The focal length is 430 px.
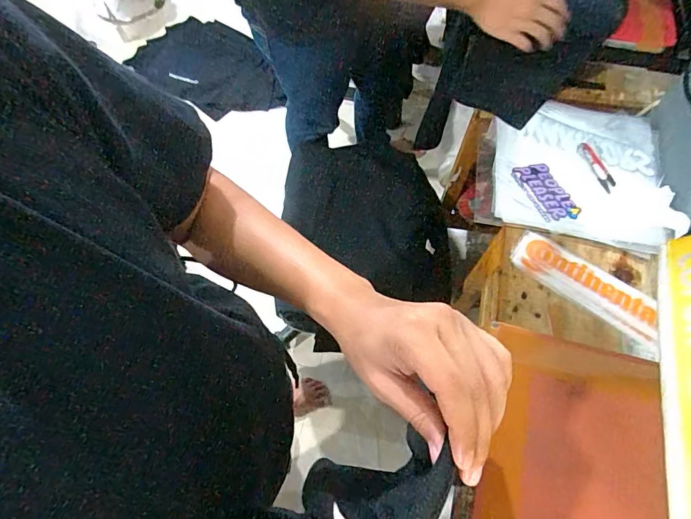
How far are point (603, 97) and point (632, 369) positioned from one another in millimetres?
656

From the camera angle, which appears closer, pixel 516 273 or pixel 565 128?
pixel 516 273

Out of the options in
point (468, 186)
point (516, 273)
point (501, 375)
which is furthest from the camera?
point (468, 186)

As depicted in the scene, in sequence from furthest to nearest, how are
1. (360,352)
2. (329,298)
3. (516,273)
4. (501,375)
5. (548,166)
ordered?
(548,166), (516,273), (329,298), (360,352), (501,375)

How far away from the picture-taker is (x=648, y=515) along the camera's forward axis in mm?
462

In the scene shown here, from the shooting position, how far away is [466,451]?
212 millimetres

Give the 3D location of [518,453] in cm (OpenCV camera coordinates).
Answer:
(19.3, 21.6, 47.7)

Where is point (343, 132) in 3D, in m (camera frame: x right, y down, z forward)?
(-0.007, -0.571, 1.925)

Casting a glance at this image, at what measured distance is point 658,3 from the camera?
3.067ft

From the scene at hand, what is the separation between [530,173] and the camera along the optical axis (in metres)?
0.81

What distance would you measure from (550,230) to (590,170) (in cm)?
16.7

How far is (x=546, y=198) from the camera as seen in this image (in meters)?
0.78

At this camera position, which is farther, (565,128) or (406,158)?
(406,158)

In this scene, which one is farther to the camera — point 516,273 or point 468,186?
point 468,186

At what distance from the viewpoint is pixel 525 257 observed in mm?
732

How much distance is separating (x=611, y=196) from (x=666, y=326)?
1.928 ft

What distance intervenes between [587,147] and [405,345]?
2.597 feet

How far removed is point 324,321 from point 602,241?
0.65 m

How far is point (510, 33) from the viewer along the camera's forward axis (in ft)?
2.49

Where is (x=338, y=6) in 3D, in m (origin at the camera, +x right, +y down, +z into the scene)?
(-0.016, -0.603, 1.021)

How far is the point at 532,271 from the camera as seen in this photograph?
72.3 cm

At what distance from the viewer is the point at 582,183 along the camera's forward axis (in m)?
0.80

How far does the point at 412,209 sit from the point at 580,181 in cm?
62.5
